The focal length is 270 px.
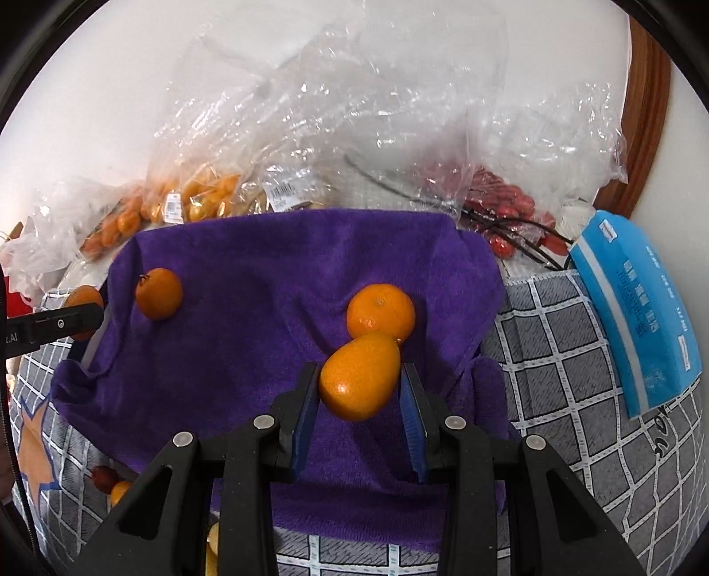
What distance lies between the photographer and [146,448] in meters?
0.123

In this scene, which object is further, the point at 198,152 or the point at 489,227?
the point at 198,152

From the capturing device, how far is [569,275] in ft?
0.587

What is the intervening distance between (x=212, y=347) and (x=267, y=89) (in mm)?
252

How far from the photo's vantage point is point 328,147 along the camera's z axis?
0.626 ft

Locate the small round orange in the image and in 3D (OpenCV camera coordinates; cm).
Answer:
[380,312], at (1.2, 0.6, 15.0)

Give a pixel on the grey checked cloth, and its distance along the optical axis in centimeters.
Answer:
[553, 354], 15.2 centimeters

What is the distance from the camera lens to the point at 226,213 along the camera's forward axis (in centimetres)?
25.3

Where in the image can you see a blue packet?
(638, 310)

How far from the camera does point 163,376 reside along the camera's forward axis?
157mm

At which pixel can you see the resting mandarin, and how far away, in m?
(158, 293), 0.170 m

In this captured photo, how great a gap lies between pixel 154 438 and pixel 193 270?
0.151m

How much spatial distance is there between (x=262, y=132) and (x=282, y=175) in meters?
0.069

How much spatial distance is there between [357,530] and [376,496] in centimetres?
3.1

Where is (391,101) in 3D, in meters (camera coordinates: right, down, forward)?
(0.022, -0.138, 0.151)

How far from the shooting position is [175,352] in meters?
0.169

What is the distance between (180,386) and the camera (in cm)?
15.3

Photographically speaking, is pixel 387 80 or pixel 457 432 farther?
pixel 387 80

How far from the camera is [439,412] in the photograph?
8.2 cm

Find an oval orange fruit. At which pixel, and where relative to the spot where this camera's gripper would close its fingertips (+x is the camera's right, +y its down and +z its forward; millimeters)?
[360, 385], offset (-1, -5, -31)

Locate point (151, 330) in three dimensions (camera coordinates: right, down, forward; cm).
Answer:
(-17.5, 2.4, 18.1)

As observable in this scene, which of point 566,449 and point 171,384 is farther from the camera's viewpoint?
point 171,384
